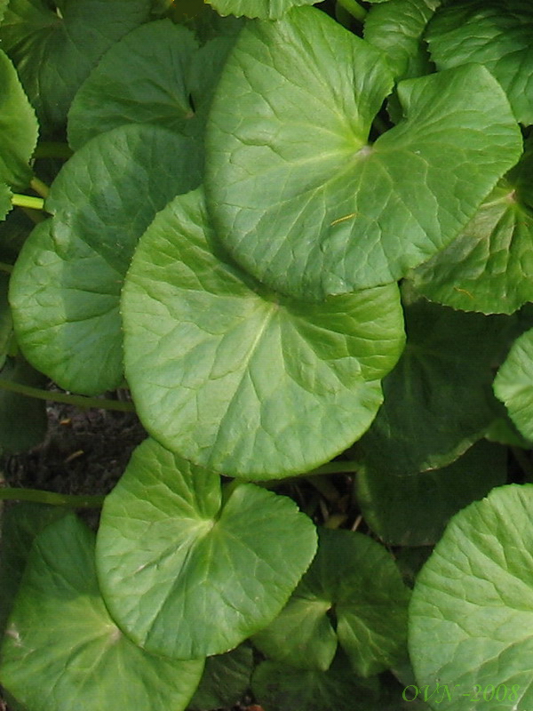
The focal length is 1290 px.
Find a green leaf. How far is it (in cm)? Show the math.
Pixel: (331, 163)
Edge pixels: (206, 149), (513, 163)
Size in the image = sqrt((513 - 206)^2 + (163 - 149)^2) = 307 px
Actual size ≈ 10.5 cm
Depth = focal length * actual size / size in the image = 1290 * 10.5 / 307 = 44.1 cm
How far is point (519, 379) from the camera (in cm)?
45.6
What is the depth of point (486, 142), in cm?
42.9
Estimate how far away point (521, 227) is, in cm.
47.3
